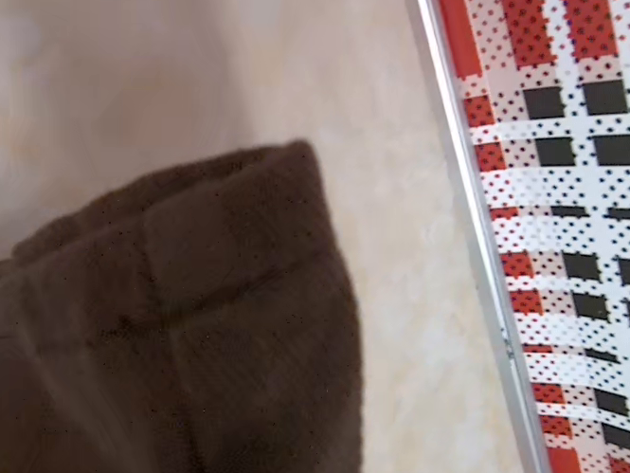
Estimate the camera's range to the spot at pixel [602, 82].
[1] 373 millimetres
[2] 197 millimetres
1
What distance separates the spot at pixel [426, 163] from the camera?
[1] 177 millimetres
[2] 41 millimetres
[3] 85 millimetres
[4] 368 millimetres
4
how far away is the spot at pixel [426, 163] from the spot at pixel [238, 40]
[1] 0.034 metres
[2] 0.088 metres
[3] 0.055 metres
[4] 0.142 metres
4
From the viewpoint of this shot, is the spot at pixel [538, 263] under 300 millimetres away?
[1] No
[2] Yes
1
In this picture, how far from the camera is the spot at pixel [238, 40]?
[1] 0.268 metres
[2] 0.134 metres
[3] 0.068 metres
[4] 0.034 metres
1
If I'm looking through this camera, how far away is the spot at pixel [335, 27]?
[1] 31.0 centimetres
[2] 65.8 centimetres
1
